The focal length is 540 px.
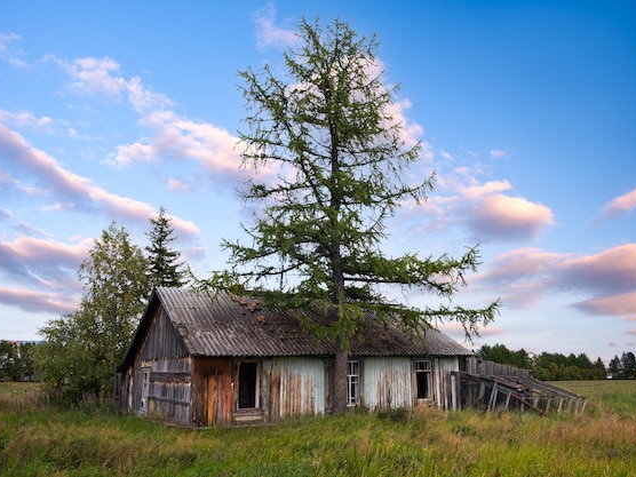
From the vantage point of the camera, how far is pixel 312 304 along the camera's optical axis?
77.0 feet

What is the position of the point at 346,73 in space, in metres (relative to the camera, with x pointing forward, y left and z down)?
(21.12, -1.09, -6.42)

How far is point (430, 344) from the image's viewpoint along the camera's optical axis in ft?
85.0

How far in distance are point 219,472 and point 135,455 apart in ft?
6.48

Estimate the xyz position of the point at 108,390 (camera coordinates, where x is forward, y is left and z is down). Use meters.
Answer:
(30.18, 11.75, 8.51)

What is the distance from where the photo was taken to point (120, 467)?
9814mm

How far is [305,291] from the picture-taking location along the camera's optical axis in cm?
1917

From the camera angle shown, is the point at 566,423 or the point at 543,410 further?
the point at 543,410

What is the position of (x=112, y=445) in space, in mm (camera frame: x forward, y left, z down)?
(11111, 4230, 4264)

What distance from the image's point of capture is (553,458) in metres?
11.0

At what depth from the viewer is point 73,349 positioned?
29.2 m

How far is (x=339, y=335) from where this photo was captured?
67.6 ft

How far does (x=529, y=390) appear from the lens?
2434 centimetres

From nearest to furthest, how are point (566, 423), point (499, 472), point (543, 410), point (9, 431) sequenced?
point (499, 472) → point (9, 431) → point (566, 423) → point (543, 410)

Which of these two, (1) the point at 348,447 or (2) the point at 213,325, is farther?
(2) the point at 213,325

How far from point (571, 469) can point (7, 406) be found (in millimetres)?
23260

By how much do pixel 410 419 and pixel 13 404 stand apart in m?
18.1

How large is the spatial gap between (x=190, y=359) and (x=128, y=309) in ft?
46.9

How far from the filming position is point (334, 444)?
38.6ft

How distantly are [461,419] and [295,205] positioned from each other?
363 inches

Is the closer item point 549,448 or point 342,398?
point 549,448

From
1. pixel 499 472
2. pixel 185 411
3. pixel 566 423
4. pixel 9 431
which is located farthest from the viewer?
pixel 185 411

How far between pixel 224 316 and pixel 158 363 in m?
3.58
